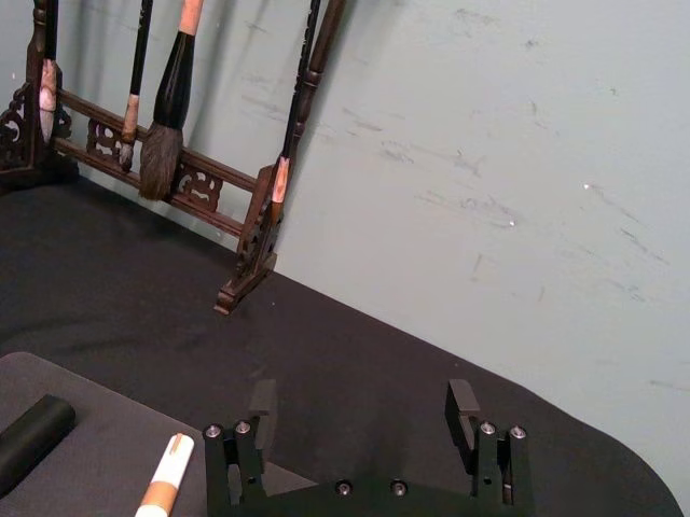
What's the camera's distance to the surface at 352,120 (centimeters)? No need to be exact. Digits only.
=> 38
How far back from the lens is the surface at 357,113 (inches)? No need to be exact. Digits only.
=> 15
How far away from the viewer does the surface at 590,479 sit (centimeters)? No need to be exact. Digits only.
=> 34
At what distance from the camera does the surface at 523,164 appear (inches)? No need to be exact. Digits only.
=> 14
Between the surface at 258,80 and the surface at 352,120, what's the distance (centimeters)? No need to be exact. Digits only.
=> 10
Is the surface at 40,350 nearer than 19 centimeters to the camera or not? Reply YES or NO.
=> NO
